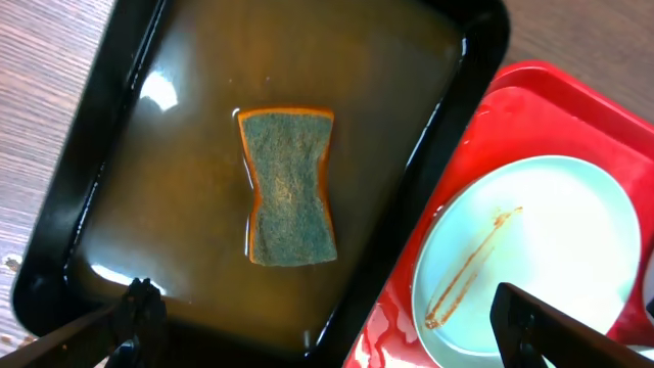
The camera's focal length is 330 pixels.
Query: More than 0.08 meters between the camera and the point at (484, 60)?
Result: yep
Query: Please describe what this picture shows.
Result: The picture shows a sponge in a black tray of liquid, next to a red tray holding a pale plate with a brownish smear, with dark gripper fingers visible at the lower edge.
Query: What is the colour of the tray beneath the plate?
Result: The tray beneath the plate is red.
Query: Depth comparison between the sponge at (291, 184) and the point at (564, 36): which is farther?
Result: the point at (564, 36)
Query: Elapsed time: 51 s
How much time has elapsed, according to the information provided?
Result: The elapsed time is 51 seconds.
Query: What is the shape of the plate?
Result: The plate is round.
